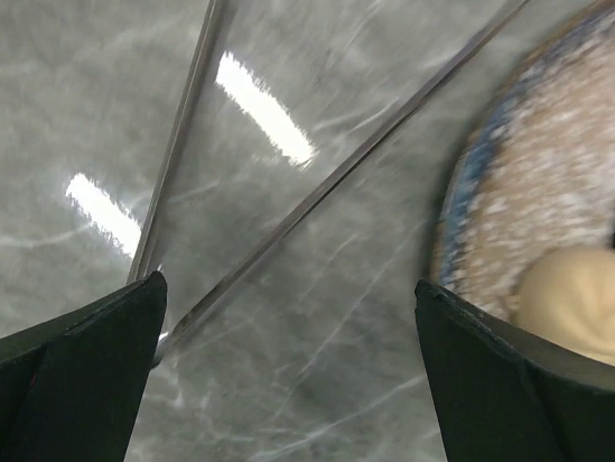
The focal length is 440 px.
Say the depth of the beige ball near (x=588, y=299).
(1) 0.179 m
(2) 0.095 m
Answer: 1
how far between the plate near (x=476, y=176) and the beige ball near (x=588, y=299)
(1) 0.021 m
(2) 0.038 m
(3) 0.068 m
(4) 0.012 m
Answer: 3
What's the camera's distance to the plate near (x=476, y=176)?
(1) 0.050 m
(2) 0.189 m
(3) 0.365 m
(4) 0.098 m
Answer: 2
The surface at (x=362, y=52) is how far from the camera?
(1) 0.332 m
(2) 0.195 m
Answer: 2
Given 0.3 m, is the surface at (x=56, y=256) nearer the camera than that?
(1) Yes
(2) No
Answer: 1
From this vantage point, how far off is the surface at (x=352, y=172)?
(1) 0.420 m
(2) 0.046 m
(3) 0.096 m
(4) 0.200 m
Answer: 4
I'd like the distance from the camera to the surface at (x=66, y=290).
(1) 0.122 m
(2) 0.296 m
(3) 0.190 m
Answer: 3
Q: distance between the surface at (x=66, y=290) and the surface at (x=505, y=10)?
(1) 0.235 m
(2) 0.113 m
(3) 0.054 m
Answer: 1
